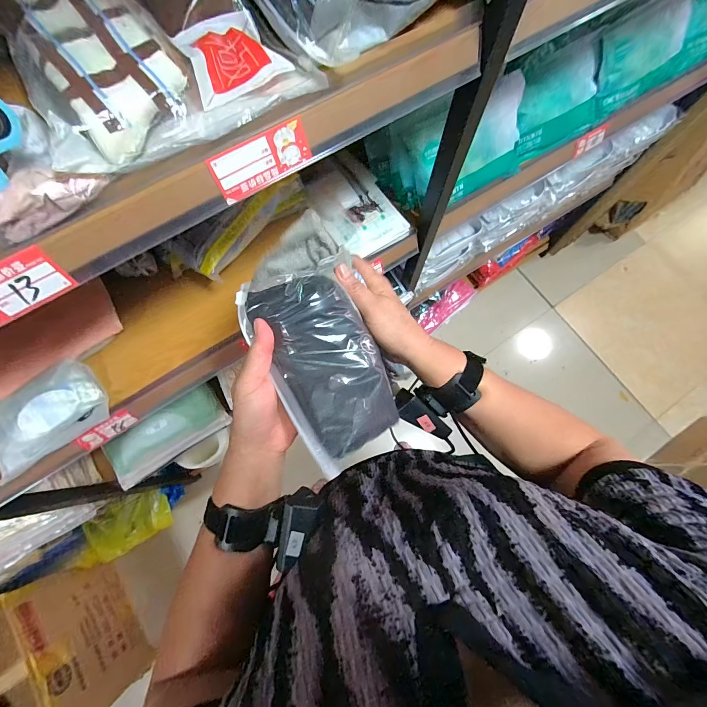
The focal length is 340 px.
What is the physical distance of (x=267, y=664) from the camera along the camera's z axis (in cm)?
18.6

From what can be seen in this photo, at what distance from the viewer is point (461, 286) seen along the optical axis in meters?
1.123

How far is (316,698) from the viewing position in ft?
0.529

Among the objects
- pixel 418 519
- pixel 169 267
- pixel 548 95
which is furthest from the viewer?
pixel 548 95

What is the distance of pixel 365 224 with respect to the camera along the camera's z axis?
0.612 meters

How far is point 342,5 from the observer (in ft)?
0.816

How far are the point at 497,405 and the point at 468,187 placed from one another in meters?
0.467

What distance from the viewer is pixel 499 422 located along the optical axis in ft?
1.124

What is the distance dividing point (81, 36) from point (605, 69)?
875mm

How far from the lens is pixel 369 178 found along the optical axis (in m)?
0.635

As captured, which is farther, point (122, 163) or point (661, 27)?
point (661, 27)

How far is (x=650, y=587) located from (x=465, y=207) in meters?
0.743

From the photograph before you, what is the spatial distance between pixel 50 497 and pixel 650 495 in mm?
1029

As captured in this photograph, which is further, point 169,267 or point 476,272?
point 476,272

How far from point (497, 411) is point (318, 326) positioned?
20.2 cm

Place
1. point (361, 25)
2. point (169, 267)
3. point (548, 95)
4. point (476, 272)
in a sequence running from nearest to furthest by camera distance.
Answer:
point (361, 25) → point (169, 267) → point (548, 95) → point (476, 272)

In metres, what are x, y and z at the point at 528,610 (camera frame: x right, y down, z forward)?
(0.091, 0.134, 0.175)

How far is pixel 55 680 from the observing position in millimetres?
851

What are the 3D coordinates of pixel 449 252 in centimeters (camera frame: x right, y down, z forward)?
(24.4, -25.6, 85.0)

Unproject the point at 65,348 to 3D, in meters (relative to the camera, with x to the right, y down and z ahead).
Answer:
(-0.456, -0.007, 0.532)

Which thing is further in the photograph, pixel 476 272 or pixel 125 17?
pixel 476 272

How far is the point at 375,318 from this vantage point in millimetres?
330

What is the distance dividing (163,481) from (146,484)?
0.179ft
